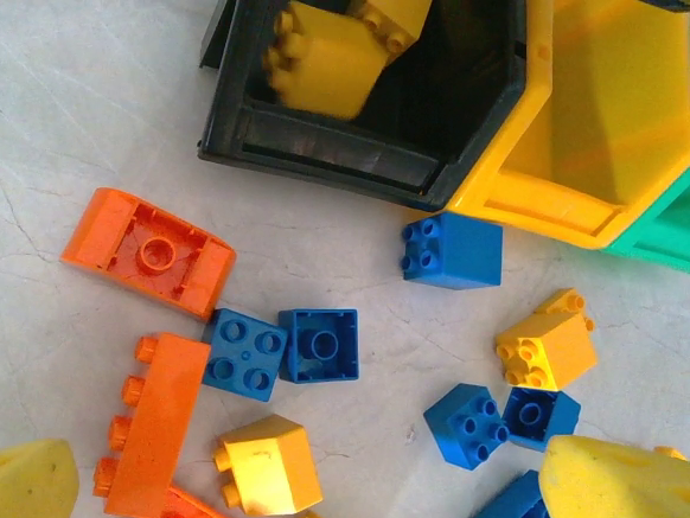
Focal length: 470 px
Q1. From the camera's view, which side of the blue brick at 323,344 should I push, right or left, to slide it away from the blue lego at 454,251?
A1. right

Q2. Is it wrong to say the blue lego at 454,251 isn't to the left of the blue brick at 323,344?
A2. no

Q3. If the picture were flipped upside down, would the blue lego at 454,251 be above the yellow lego at 267,455?
A3. no

